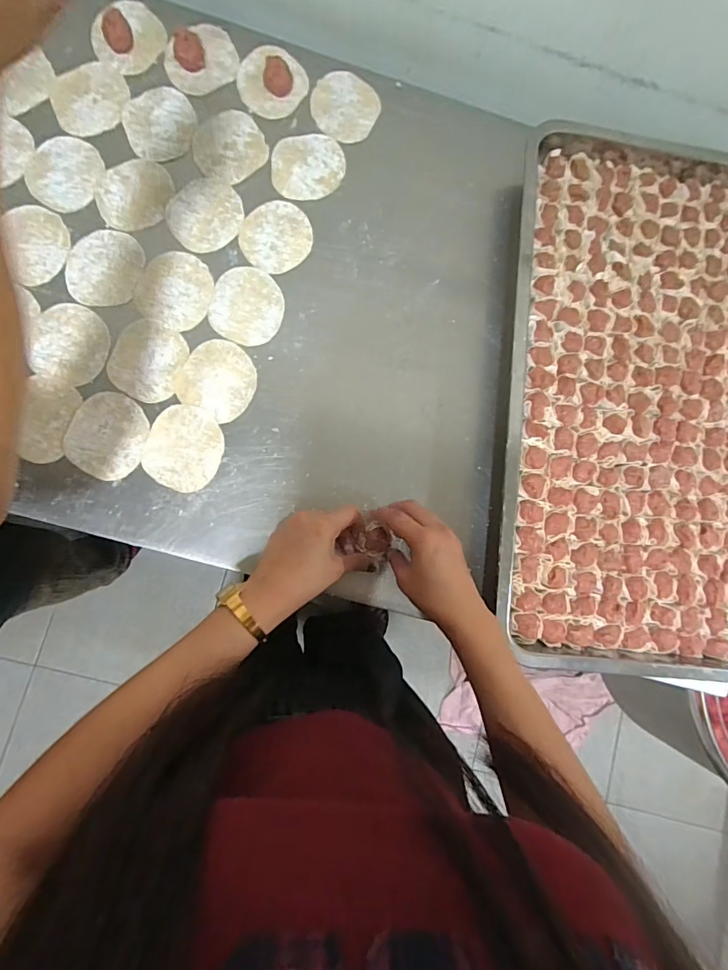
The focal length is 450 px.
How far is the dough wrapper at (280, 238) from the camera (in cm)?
49.9
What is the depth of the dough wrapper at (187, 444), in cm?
46.5
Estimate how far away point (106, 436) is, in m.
0.46
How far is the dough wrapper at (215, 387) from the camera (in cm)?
47.7
